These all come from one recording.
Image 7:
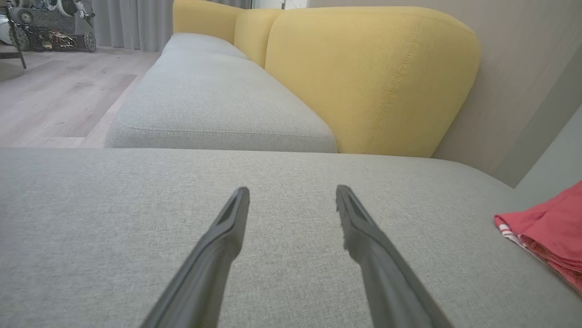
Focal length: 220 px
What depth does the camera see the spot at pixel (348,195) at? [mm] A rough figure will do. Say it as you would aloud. ninety-three millimetres
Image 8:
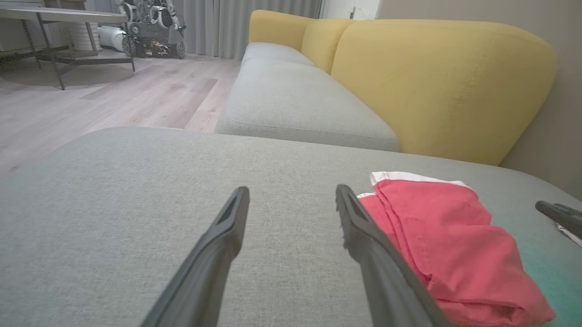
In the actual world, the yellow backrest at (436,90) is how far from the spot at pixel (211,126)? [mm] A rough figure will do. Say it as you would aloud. one thousand one hundred six millimetres
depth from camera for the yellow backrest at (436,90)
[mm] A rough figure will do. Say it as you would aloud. six hundred ten millimetres
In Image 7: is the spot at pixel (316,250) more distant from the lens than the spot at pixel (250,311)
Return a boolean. true
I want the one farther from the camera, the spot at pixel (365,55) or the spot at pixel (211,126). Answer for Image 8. the spot at pixel (211,126)
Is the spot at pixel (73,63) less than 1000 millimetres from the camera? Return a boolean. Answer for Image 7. false
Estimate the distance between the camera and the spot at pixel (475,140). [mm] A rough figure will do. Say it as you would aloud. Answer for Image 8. six hundred sixteen millimetres
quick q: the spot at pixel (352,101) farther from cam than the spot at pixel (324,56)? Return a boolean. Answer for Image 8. false
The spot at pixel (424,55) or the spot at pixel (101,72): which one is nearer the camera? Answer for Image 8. the spot at pixel (424,55)
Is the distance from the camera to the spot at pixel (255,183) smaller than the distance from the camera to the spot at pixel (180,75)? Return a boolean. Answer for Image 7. true
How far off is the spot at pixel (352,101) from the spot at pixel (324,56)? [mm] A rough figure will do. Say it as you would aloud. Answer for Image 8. nine hundred forty-four millimetres
